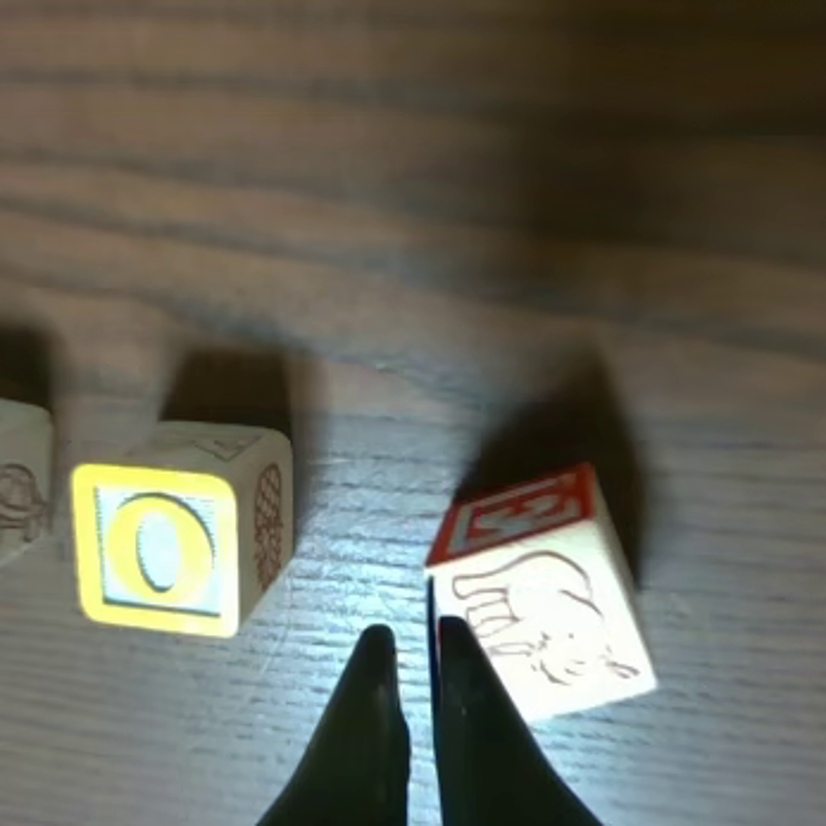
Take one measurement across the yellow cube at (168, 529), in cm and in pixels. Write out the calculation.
Real size ≈ 3.9 cm
Edges: (77, 529), (291, 529)
Size in pixels = 291 - 77 = 214 px
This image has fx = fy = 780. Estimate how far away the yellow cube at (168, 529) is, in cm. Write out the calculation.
Depth = focal length * real size / size in pixels = 780 * 3.9 / 214 = 14.2 cm
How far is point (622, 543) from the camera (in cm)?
14.7
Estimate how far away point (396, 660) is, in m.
0.085
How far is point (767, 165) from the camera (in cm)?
12.9
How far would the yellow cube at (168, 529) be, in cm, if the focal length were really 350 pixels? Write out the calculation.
Depth = focal length * real size / size in pixels = 350 * 3.9 / 214 = 6.4 cm
